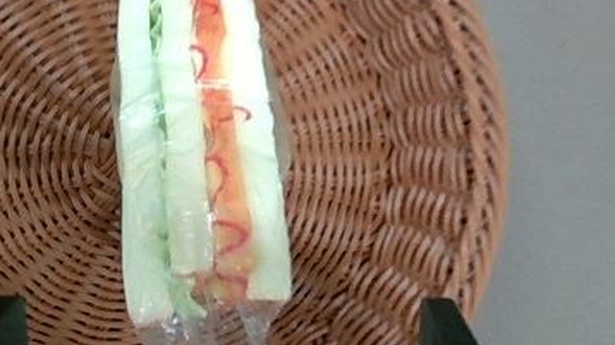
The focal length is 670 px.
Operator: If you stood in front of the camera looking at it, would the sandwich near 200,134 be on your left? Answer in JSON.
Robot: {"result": "no"}
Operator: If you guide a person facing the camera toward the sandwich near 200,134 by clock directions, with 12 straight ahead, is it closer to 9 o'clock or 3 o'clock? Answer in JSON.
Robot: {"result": "3 o'clock"}
